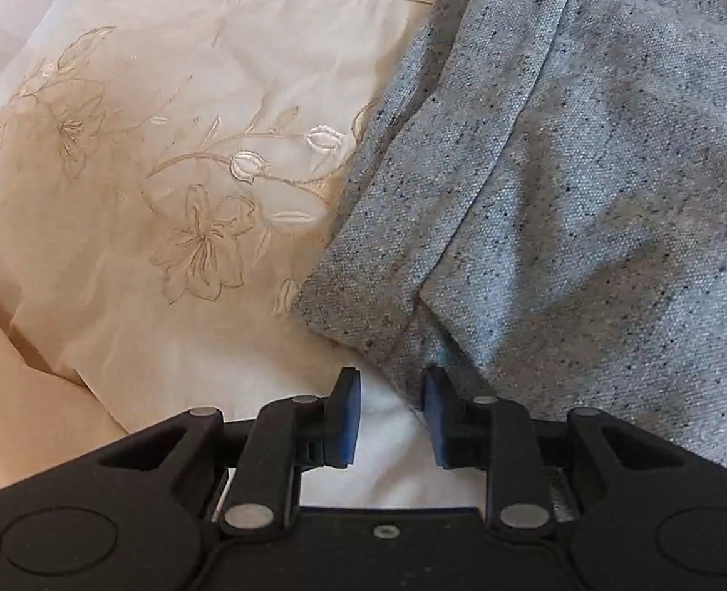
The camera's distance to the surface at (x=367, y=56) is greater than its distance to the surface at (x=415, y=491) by 0.044 meters.
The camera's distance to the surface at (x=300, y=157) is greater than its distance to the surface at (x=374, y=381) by 0.032 meters.
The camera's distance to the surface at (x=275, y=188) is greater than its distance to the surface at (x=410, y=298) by 0.044 meters.
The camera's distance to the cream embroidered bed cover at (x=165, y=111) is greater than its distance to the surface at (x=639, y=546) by 0.178 meters.
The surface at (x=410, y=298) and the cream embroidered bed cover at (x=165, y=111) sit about 0.179 meters from each other.
